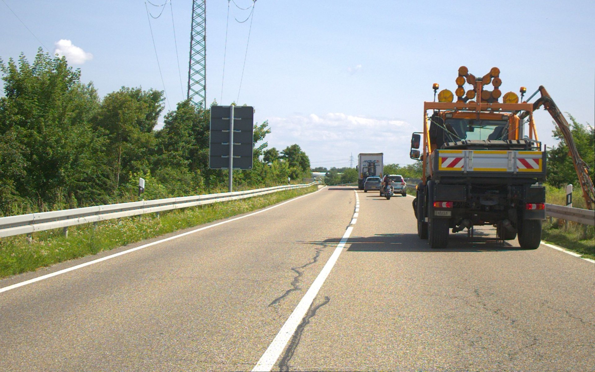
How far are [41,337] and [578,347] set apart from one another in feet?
15.7

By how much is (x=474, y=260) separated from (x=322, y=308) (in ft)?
23.9

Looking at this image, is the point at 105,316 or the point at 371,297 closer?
the point at 105,316

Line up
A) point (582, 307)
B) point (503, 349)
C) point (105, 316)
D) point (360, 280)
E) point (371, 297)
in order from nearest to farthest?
1. point (503, 349)
2. point (105, 316)
3. point (582, 307)
4. point (371, 297)
5. point (360, 280)

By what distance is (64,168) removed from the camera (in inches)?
1517

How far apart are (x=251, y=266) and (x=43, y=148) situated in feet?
75.7

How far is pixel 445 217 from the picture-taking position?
67.3 ft

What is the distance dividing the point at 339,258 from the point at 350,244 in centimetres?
356

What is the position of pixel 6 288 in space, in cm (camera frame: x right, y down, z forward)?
(-367, 134, 1349)

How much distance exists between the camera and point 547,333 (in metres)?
10.2

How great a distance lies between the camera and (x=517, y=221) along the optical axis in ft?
67.9

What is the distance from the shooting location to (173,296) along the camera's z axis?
12.9 metres

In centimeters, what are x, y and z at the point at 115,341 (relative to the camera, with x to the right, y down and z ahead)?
(-161, 141, 947)

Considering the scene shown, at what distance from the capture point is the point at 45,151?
39126 mm

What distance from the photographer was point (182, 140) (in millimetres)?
63858

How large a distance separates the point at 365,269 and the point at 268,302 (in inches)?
175

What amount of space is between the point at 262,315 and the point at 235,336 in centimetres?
155

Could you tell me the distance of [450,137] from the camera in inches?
907

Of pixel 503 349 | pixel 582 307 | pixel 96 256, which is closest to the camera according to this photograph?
pixel 503 349

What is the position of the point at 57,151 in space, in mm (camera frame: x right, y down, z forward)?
(-8354, -1072, 37237)

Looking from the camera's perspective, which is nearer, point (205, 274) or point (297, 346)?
point (297, 346)

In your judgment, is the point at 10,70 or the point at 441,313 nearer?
the point at 441,313

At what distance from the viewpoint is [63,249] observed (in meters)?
17.4
